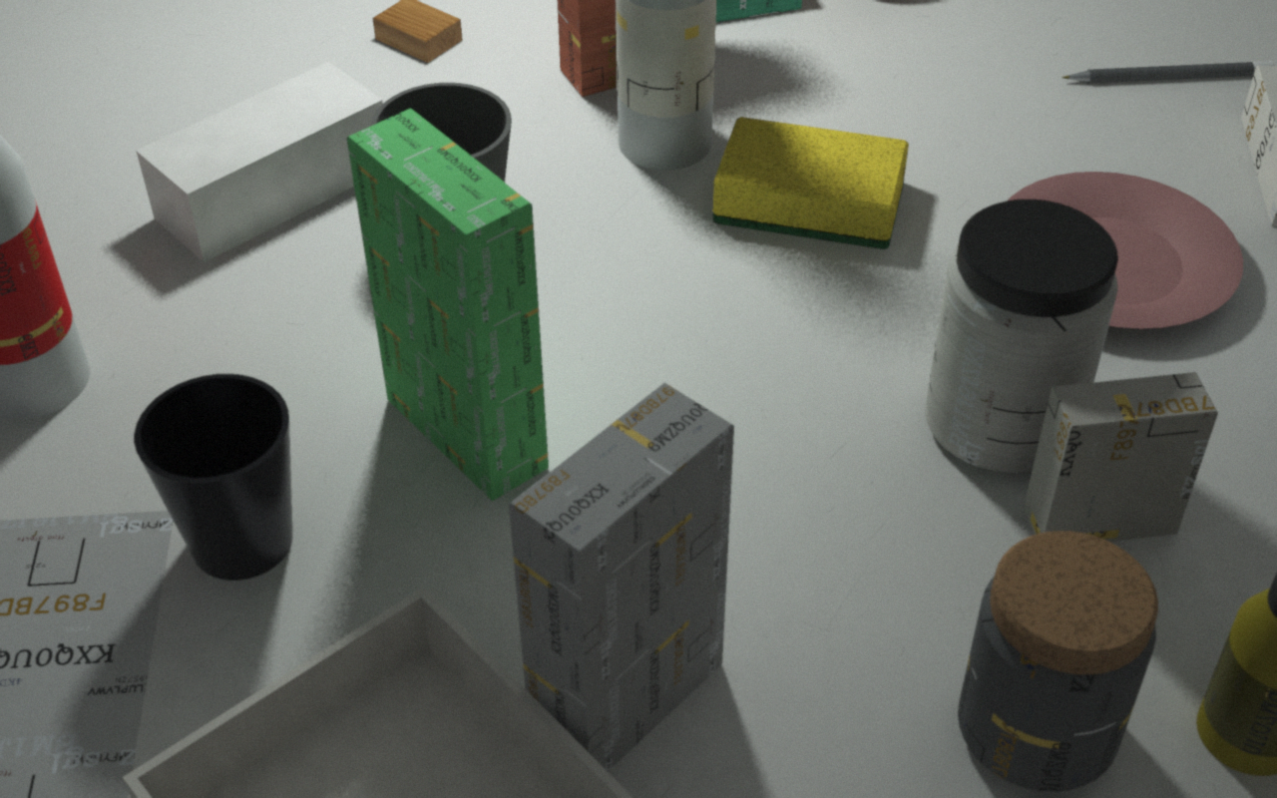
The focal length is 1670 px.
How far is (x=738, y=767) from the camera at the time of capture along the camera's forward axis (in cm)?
73.7

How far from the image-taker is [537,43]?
45.30 inches

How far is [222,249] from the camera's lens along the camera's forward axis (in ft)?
3.25

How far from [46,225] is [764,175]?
0.43m

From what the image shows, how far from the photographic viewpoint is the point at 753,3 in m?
1.17

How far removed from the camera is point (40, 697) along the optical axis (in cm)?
76.5

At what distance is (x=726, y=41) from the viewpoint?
1151 millimetres

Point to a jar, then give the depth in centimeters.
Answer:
(1058,660), 66.3 centimeters

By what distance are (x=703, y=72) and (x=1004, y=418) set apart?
309 mm

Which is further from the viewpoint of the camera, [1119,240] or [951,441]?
[1119,240]

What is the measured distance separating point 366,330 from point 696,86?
0.25 m

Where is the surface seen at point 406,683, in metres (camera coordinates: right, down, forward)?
(-0.107, 0.131, 0.766)

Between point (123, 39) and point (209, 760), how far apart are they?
2.051 feet

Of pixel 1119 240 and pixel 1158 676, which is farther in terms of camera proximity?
pixel 1119 240

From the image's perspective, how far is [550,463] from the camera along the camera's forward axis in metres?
0.87

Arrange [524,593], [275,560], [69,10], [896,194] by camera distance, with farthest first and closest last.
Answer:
[69,10], [896,194], [275,560], [524,593]

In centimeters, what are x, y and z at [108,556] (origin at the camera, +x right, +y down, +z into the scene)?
(-26.2, 7.8, 82.5)

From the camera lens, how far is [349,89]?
1023mm

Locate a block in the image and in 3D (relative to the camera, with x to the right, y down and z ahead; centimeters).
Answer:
[417, 29], at (-15.0, -25.1, 113.1)
